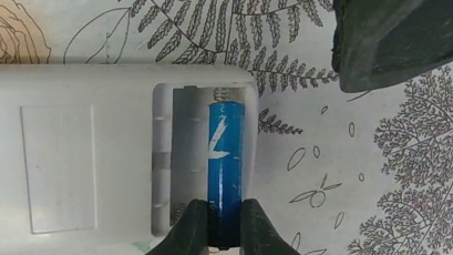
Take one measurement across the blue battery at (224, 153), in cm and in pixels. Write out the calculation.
Real span ≈ 4.3 cm
Edge pixels: (221, 248), (227, 101)
Span in the image = √((227 - 221)² + (248 - 101)²) = 147 px
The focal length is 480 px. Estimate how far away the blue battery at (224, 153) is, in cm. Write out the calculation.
Distance = focal length · real span / span in the image = 480 · 4.3 / 147 = 14.0 cm
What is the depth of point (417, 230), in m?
0.206
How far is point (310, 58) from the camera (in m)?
0.161
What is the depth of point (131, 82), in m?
0.129
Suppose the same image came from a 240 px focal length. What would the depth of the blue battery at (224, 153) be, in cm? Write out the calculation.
Distance = focal length · real span / span in the image = 240 · 4.3 / 147 = 7.0 cm
